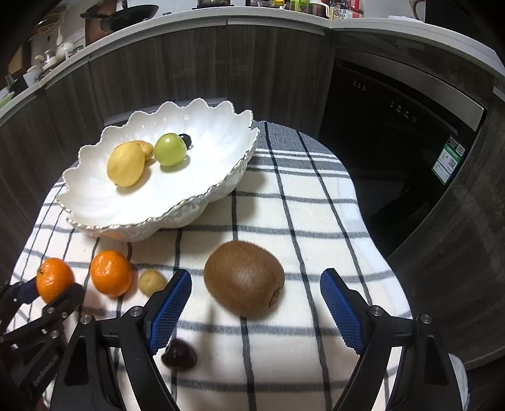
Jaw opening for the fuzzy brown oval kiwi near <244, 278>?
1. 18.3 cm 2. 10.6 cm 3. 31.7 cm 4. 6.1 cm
4
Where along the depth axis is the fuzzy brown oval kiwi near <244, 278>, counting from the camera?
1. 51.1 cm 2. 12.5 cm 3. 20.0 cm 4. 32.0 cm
2
